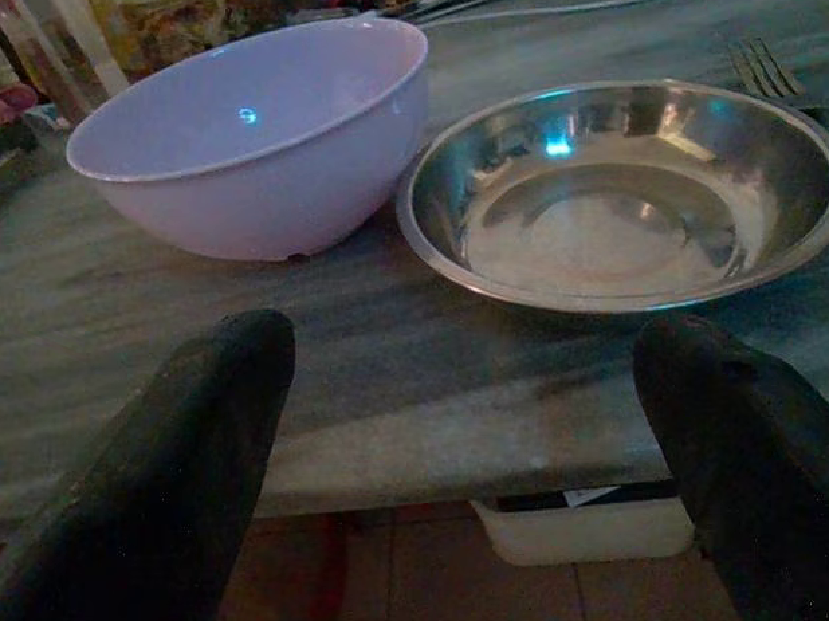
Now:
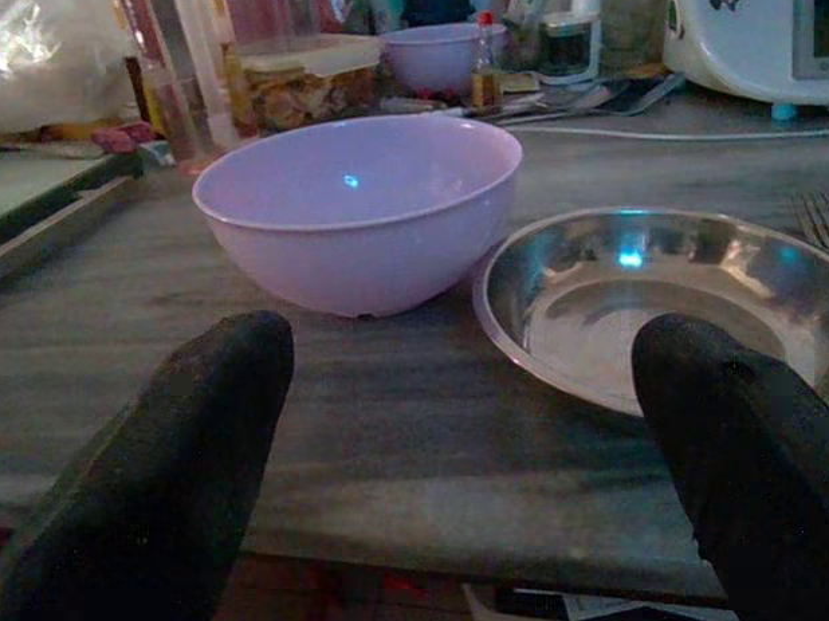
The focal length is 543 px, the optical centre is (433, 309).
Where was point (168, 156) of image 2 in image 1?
[60, 119]
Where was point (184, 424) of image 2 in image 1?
on the gripper
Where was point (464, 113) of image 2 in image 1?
[378, 15]
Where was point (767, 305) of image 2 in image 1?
[710, 168]
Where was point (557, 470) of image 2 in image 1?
[510, 381]
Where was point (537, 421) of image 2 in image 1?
[485, 335]
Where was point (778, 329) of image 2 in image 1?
[723, 192]
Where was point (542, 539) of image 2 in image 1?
[501, 456]
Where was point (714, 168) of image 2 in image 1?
[646, 31]
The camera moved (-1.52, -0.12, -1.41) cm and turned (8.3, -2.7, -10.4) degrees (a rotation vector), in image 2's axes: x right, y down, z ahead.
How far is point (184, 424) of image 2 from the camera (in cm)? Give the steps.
Same point in image 1: it moves with the camera, so can't triangulate
Depth ≈ 6.4 cm
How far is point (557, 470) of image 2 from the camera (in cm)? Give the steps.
Same point in image 1: (510, 381)
Lens distortion: small
With the camera's turn undone = (510, 381) rotated by (-8.3, 2.7, 10.4) degrees = (517, 479)
Parallax in x = 517 − 557 = -40 px
Pixels from centre = 517 − 433 = 84 px
Depth = (focal length × move right − pixels from centre × move ahead) ÷ parallax = (543 × (-1.52) − 84 × (-1.41)) ÷ (-40) = (-825.36 − (-118.44)) ÷ (-40) = -706.92 ÷ (-40) = 17.7 cm
